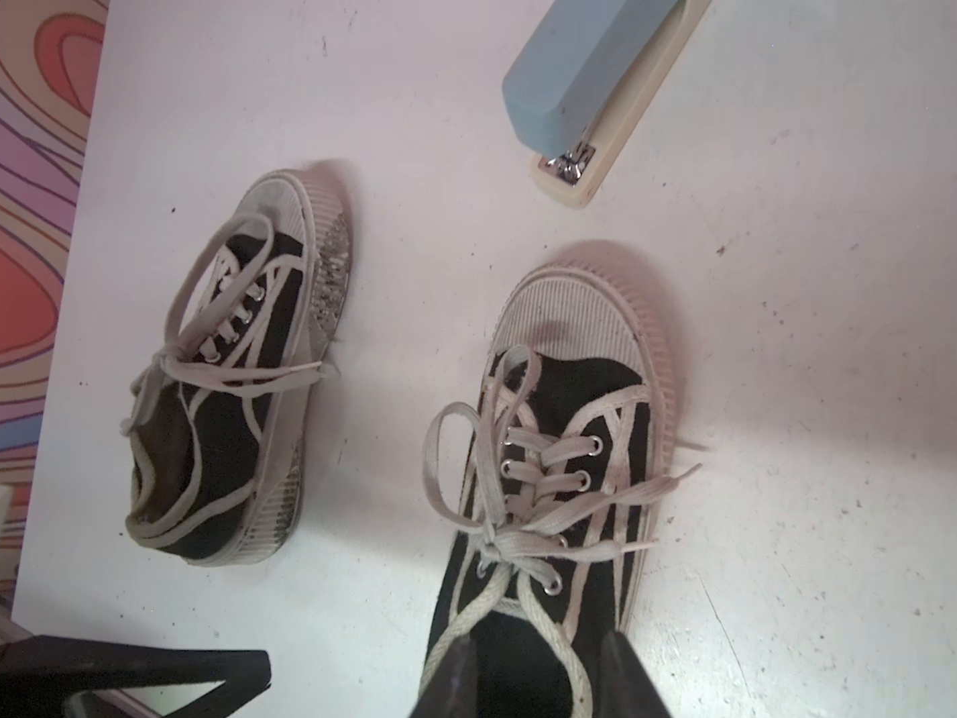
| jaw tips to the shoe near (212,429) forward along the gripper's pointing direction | 15.9 centimetres |
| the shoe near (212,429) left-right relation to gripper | left |
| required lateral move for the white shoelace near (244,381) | left |
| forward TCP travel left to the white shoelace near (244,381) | 17.8 centimetres |
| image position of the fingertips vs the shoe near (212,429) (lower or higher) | lower |
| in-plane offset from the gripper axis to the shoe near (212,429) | left: 19.0 centimetres / down: 3.9 centimetres |
